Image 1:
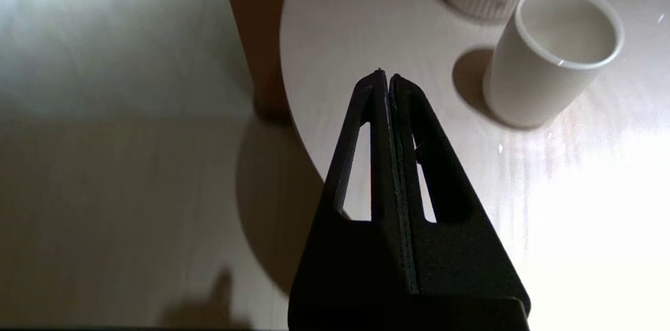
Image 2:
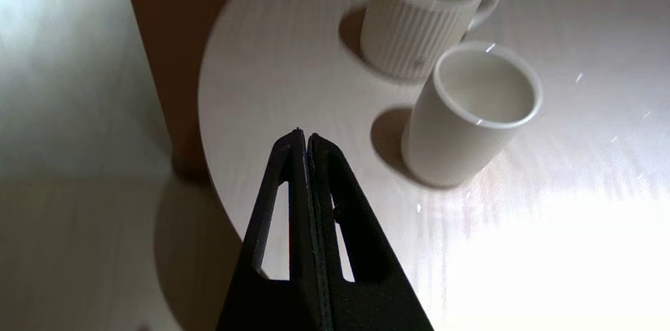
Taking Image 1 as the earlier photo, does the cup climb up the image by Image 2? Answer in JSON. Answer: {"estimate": "no"}
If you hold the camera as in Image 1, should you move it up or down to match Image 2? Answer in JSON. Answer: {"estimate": "up"}
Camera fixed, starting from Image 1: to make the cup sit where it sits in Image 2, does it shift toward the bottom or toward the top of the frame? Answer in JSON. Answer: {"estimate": "toward the bottom"}
